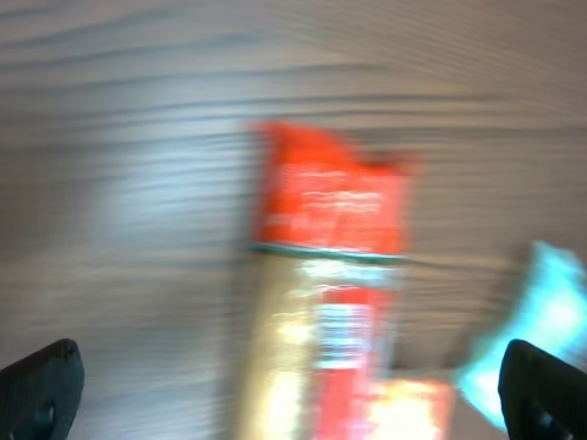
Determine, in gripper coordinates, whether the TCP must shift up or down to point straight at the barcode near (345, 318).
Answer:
down
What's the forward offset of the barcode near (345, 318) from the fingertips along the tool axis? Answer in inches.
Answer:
3.5 in
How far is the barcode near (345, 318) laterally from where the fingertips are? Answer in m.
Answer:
right: 0.031 m
